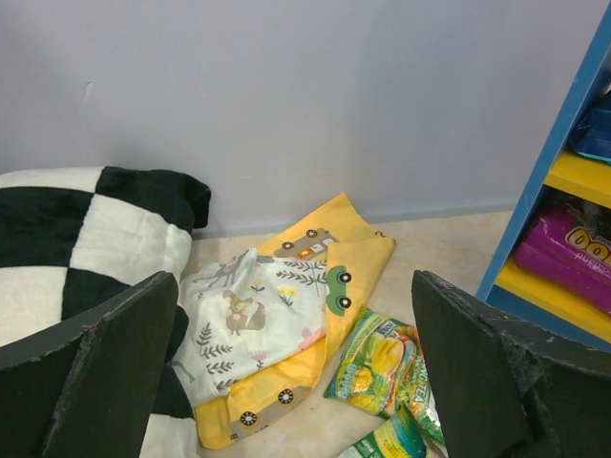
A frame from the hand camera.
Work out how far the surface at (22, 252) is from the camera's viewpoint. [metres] 0.370 metres
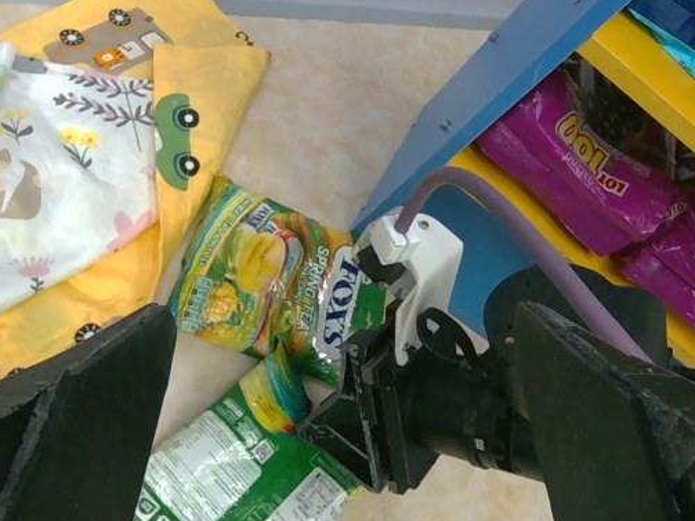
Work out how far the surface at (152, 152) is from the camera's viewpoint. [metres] 0.467 metres
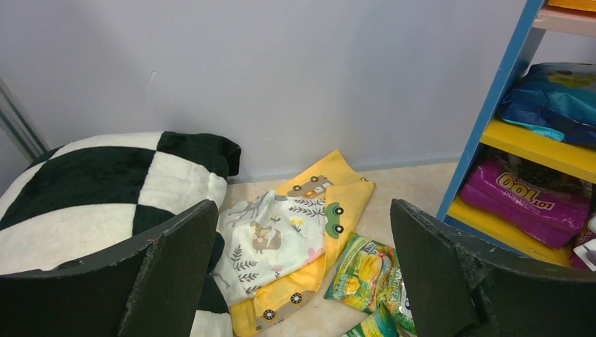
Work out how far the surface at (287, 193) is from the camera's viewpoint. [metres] 0.668 metres
